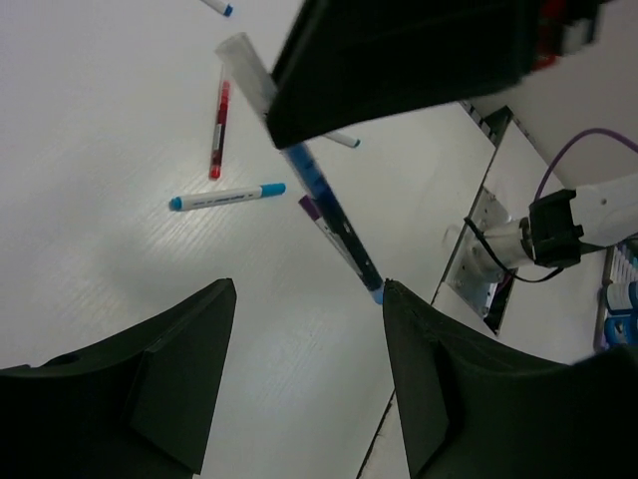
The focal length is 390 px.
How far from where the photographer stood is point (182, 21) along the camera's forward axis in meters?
0.424

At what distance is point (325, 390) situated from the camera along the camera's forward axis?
0.407m

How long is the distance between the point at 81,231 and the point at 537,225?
49.7 centimetres

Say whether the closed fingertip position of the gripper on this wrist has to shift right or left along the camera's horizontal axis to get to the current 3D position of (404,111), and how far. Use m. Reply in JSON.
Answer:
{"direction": "right", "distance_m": 0.033}

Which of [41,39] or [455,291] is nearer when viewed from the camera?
[41,39]

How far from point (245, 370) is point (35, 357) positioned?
16.6 centimetres

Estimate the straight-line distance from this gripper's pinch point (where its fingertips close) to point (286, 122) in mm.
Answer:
61

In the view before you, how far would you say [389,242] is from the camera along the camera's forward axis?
0.505 metres

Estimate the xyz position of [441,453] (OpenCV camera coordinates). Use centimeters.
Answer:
(2.4, 4.4, 7.9)

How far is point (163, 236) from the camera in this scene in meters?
0.359

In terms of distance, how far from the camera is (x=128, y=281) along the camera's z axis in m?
0.333

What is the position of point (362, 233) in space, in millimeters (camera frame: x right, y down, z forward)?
(49, -8, 484)

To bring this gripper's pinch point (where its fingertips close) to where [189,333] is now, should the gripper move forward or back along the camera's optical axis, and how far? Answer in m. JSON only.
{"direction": "back", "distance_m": 0.046}

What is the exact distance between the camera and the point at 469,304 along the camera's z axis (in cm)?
55.2

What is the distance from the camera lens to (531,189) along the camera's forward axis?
0.718 m

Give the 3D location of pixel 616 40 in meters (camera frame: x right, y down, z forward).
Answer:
(0.447, -0.303, 0.590)

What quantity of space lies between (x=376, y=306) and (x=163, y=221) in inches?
10.07

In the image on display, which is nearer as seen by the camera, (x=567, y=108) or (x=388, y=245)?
(x=388, y=245)

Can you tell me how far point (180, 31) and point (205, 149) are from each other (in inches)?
5.40

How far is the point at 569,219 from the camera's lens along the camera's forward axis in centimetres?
45.2

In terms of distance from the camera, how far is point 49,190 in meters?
0.319

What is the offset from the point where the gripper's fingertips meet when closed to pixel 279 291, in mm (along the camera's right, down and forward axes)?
(-38, 36, 257)

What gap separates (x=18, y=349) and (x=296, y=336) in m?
0.231

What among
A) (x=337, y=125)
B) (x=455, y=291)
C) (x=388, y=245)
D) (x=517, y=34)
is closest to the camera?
(x=517, y=34)

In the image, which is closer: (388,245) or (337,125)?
(337,125)

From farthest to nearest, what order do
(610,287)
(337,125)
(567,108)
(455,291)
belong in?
(610,287) > (567,108) > (455,291) > (337,125)

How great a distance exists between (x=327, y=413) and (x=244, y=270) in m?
0.170
